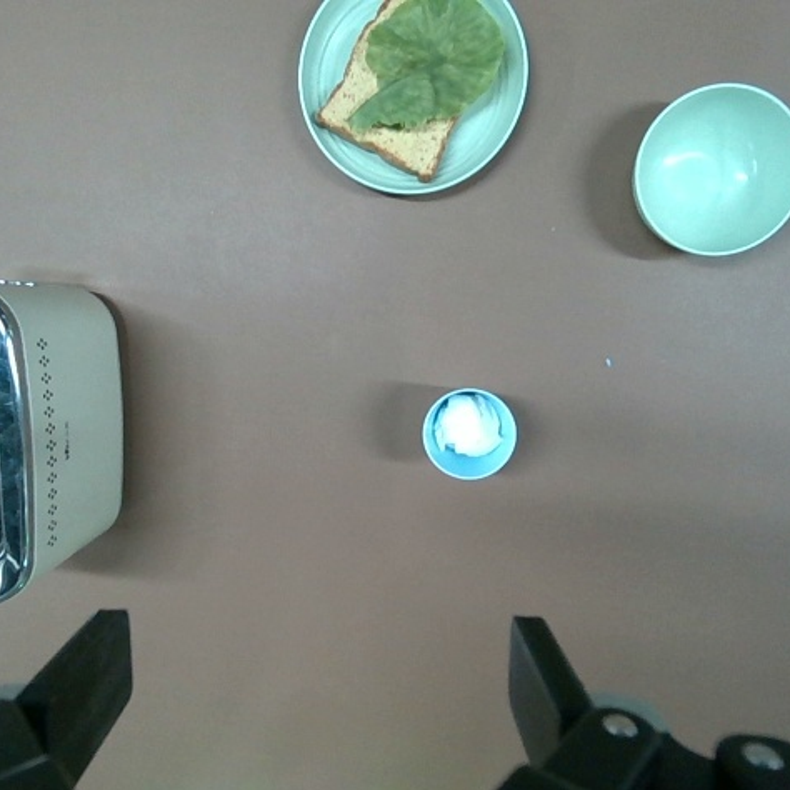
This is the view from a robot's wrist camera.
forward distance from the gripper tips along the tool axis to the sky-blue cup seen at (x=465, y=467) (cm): 41.2
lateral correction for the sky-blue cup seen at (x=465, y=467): right
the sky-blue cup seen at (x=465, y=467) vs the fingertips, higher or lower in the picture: higher
